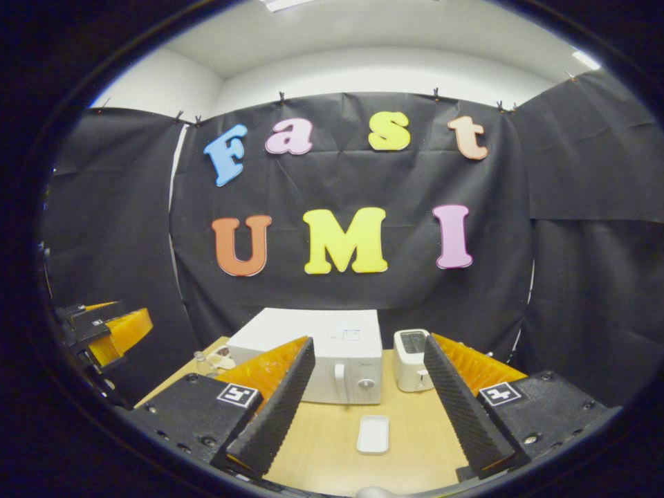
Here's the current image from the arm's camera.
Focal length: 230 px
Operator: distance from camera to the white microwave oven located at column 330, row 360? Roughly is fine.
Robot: 47 cm
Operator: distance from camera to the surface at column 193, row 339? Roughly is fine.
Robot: 96 cm
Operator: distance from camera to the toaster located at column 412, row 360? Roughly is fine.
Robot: 52 cm
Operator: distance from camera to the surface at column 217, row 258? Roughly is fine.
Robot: 94 cm
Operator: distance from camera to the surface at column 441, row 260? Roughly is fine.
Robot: 85 cm
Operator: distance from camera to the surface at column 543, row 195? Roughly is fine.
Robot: 60 cm
